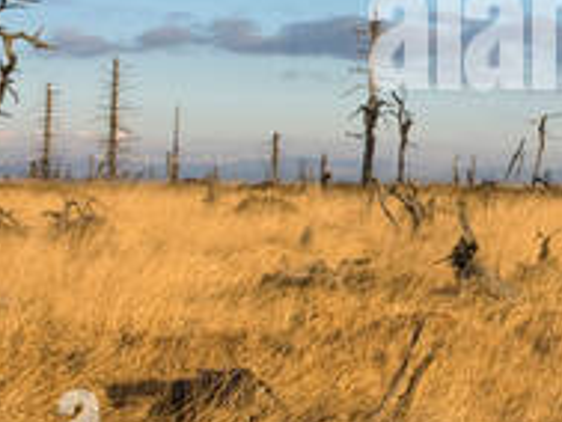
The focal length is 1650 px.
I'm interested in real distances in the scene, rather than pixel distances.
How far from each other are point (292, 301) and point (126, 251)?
537 centimetres

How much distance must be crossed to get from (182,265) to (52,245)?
354cm

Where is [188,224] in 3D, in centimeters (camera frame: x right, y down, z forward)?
(-131, 20, 2646)

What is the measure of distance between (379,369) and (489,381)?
929 mm

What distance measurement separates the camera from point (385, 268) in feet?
58.4

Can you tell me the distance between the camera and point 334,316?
13.3 metres

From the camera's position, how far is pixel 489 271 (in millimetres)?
16566

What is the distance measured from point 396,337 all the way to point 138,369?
2.03 meters

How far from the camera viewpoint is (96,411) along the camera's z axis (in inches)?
332

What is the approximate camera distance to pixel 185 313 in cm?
1340

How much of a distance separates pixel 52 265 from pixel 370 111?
48736 mm

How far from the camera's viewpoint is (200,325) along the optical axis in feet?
41.6

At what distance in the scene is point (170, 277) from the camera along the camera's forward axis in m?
15.7

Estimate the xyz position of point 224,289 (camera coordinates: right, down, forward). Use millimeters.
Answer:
(-443, 723, 15455)

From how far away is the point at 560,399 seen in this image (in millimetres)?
8810

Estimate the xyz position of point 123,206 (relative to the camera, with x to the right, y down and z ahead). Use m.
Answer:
(-2.81, -0.09, 32.10)

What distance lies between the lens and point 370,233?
78.3ft

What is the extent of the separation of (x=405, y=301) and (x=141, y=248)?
623 centimetres
